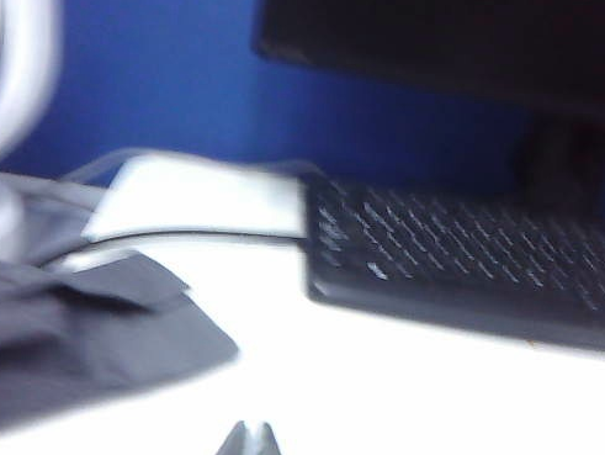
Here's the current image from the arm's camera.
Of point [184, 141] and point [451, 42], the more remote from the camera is point [184, 141].
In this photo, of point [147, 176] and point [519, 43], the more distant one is point [147, 176].
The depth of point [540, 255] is 44.3 centimetres.
